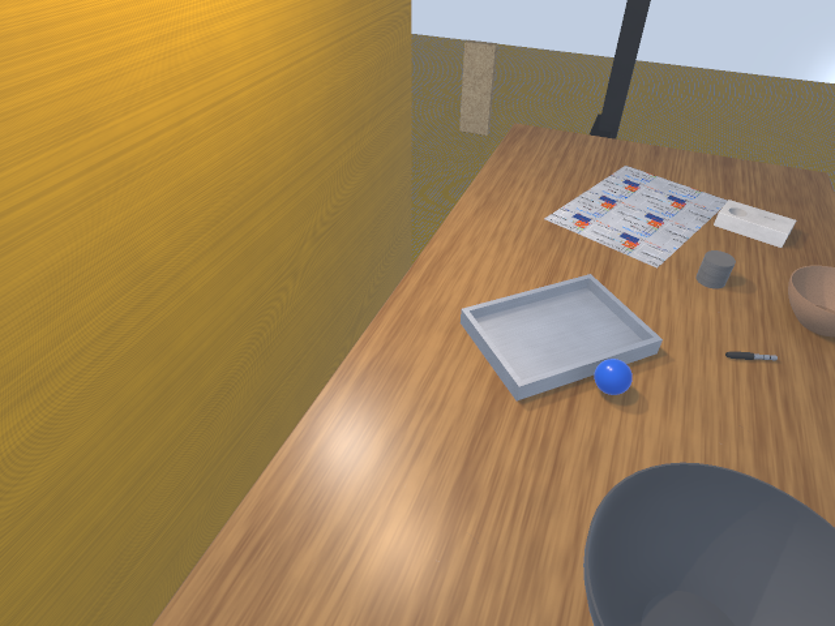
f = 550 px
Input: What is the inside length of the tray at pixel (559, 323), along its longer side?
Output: 19.5 cm
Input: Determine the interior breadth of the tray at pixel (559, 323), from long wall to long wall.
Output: 13.6 cm
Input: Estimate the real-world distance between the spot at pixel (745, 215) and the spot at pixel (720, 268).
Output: 20.4 cm
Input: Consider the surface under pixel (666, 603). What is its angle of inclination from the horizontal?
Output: 0 deg
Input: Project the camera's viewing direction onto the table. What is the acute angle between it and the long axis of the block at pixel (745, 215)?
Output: 51 deg
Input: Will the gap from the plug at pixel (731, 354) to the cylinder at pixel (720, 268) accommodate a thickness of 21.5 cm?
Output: no
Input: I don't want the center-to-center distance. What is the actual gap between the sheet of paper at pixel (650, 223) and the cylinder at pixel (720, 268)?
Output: 5.2 cm
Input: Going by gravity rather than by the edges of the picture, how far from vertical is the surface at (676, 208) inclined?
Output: 90 deg
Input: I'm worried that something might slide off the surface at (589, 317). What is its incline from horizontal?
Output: 0 deg
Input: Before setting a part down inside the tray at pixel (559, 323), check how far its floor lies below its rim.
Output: 1.7 cm
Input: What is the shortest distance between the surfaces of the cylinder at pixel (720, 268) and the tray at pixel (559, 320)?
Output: 16.4 cm
